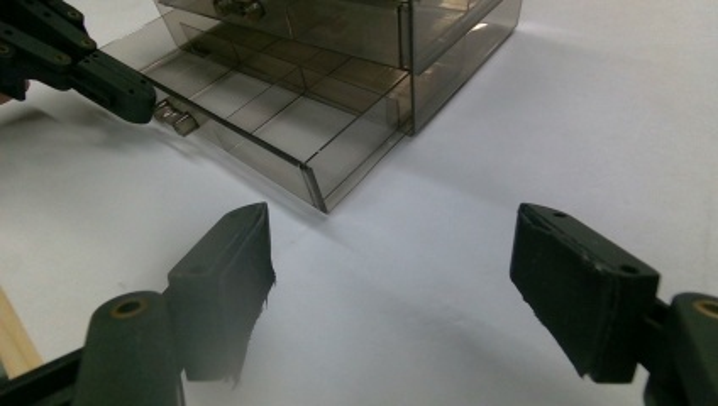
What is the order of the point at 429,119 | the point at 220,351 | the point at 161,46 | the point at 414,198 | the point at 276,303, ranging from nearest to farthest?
the point at 220,351 < the point at 276,303 < the point at 414,198 < the point at 429,119 < the point at 161,46

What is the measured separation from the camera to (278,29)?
206 mm

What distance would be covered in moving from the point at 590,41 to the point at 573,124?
3.33 inches

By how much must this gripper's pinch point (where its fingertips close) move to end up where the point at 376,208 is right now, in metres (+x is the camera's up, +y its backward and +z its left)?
(0.004, -0.056, 0.000)

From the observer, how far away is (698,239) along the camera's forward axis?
0.455ft

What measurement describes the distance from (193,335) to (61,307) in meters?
0.135

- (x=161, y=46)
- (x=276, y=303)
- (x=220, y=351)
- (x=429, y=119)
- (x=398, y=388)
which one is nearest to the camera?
(x=220, y=351)

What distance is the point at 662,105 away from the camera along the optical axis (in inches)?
7.31

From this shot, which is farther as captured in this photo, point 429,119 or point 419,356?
point 429,119

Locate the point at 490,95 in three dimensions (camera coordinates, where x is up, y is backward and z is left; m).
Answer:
(0.061, -0.210, -0.075)

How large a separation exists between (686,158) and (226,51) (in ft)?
0.906

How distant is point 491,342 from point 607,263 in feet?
0.227

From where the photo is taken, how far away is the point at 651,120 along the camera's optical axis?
0.591 ft

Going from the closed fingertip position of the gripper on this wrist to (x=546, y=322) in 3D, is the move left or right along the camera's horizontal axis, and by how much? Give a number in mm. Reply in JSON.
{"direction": "right", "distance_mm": 34}

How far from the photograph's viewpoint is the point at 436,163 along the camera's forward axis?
0.182 metres

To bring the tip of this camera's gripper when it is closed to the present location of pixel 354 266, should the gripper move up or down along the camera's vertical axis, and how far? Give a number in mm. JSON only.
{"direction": "down", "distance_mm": 20}

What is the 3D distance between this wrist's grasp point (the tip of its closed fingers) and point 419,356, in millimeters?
49

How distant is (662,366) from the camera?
62 mm

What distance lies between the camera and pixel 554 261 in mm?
78

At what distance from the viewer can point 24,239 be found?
188 mm

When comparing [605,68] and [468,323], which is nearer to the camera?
[468,323]

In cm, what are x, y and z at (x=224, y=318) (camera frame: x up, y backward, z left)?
(-2.1, -6.7, 2.5)

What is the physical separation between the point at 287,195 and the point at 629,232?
0.148 m

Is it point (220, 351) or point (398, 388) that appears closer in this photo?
point (220, 351)

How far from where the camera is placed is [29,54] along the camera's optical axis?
0.190 m

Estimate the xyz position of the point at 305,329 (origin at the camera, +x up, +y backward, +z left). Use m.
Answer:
(-0.047, -0.137, 0.020)

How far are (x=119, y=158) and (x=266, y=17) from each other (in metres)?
0.121
